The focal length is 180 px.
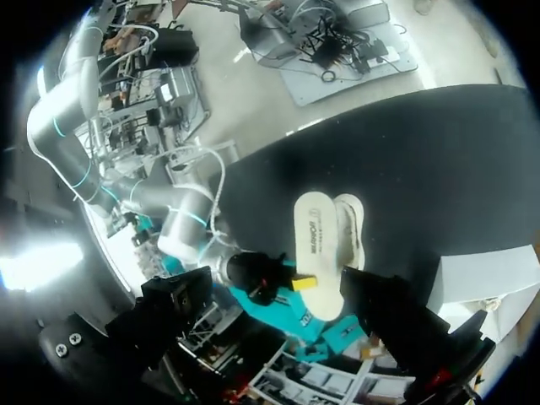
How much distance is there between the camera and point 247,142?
146.6 centimetres

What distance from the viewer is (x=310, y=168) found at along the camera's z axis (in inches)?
16.27

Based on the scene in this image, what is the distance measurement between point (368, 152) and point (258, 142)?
121.2 cm

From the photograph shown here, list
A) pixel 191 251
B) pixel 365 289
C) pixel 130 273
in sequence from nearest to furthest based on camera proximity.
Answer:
pixel 365 289 → pixel 191 251 → pixel 130 273

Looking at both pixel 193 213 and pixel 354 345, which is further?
pixel 354 345

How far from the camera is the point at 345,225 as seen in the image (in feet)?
1.30

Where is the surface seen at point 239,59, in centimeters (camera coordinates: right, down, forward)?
(-30.4, -124.9, 108.5)

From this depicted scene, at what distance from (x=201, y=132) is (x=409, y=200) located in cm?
206.6

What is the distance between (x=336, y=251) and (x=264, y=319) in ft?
2.23

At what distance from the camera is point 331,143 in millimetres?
355

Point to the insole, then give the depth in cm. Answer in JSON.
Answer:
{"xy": [314, 248], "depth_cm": 25.8}

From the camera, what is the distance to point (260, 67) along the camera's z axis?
1038mm

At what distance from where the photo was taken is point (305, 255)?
0.887 feet

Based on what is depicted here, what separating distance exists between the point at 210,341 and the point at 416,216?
5280 mm

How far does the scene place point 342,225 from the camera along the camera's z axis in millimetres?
402

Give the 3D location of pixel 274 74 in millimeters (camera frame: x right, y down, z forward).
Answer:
(-6, -955, 1014)

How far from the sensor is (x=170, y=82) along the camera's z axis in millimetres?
1260

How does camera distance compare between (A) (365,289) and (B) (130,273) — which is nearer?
(A) (365,289)
